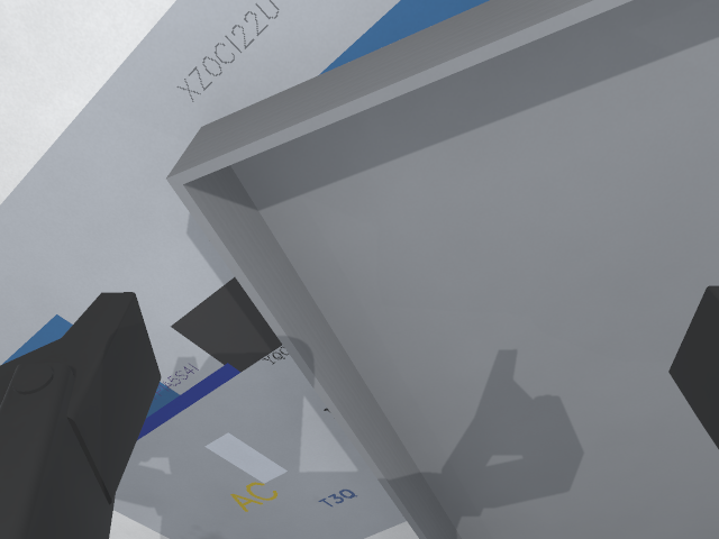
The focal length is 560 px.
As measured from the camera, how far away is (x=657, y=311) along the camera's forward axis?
17.2cm

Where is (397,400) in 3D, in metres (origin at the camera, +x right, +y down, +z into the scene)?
(0.014, 0.047, 0.201)

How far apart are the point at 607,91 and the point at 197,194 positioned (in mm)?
99

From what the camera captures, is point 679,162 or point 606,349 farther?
point 606,349

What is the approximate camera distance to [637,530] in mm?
246

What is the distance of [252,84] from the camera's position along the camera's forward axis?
0.452ft

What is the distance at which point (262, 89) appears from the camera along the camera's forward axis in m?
0.138

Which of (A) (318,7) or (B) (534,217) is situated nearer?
(A) (318,7)

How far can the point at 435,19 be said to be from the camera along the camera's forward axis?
12.7 centimetres

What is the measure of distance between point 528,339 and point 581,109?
77mm

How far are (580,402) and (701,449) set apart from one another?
57 millimetres

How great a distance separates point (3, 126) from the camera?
0.147m

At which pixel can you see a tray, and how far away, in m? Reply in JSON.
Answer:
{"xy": [493, 259], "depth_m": 0.163}

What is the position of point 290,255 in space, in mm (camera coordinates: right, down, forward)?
(-20, -4, 164)

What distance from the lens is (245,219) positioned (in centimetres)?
14.6

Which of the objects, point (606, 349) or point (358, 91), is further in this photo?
point (606, 349)

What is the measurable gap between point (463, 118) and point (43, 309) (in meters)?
0.148

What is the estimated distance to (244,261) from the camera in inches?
5.45
